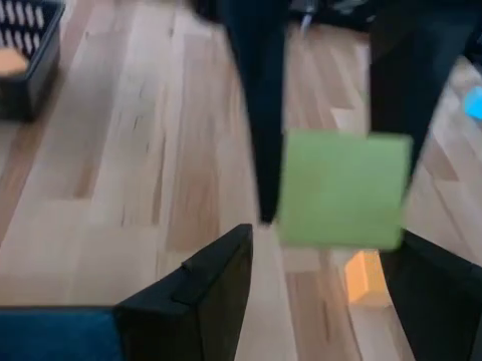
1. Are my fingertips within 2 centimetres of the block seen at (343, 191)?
no
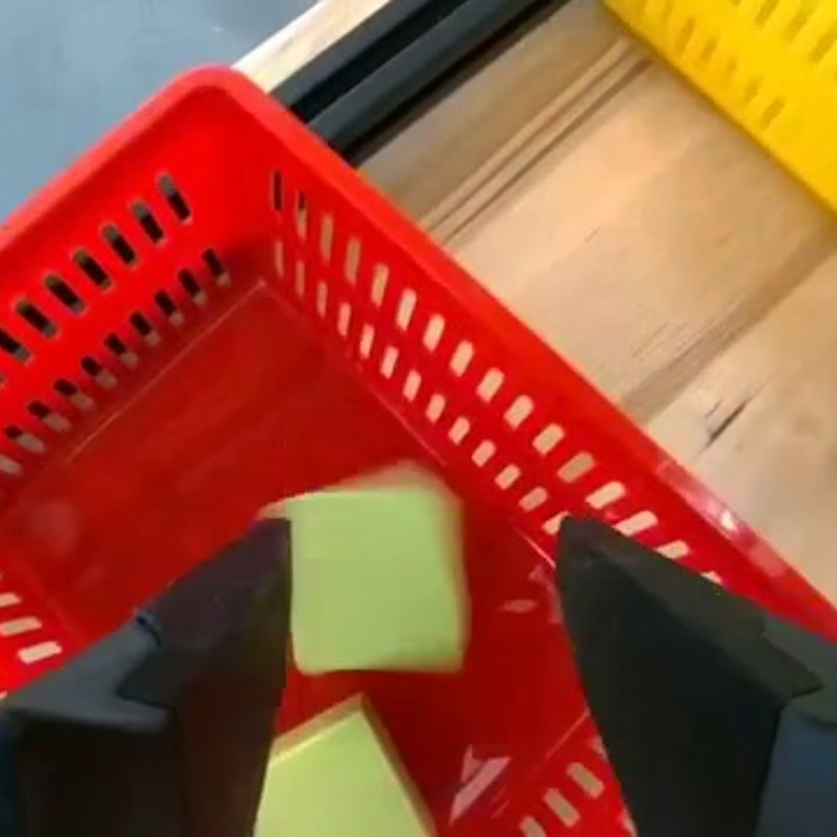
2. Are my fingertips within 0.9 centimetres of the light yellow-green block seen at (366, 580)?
no
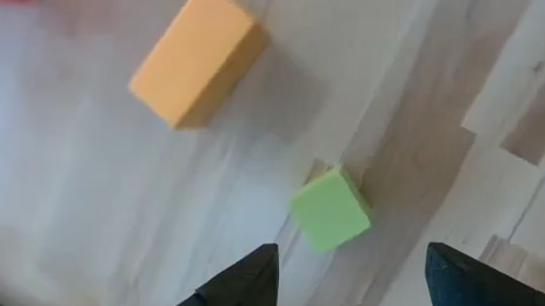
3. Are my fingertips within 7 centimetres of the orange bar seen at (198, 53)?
no
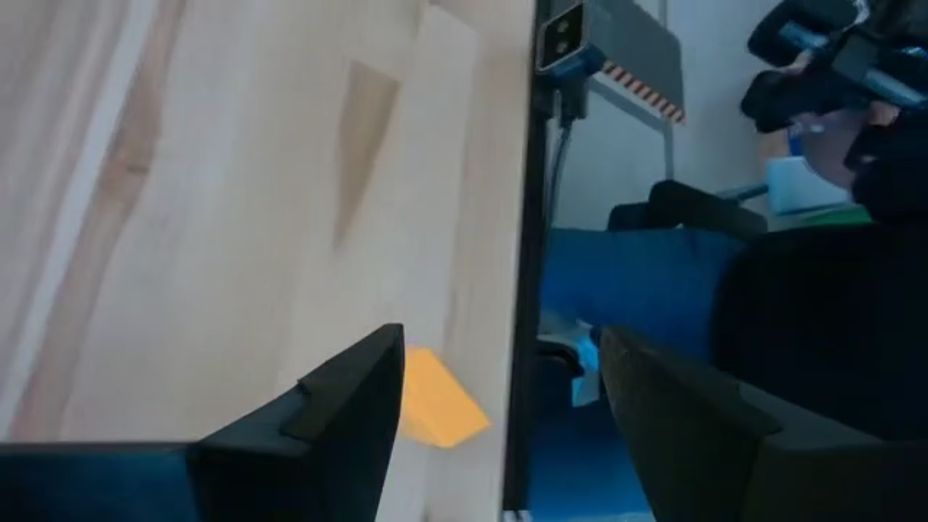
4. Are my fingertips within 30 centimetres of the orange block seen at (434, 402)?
yes
